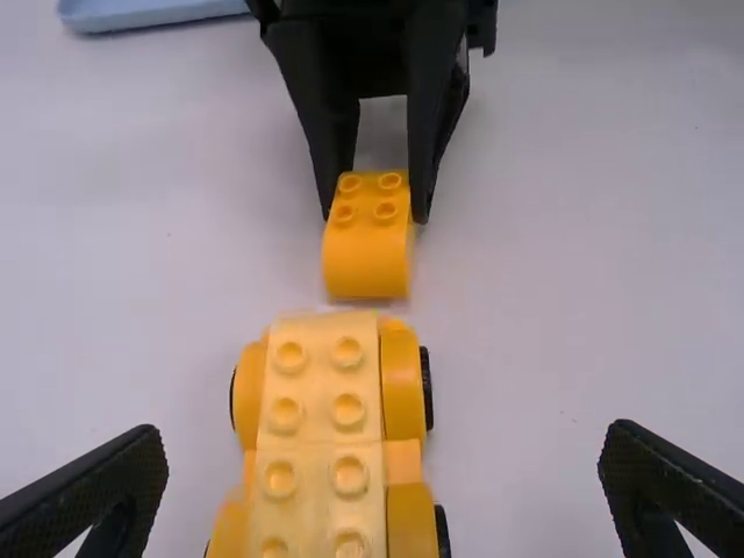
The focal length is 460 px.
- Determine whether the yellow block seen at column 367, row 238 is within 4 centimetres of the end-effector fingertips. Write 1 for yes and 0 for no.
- 0
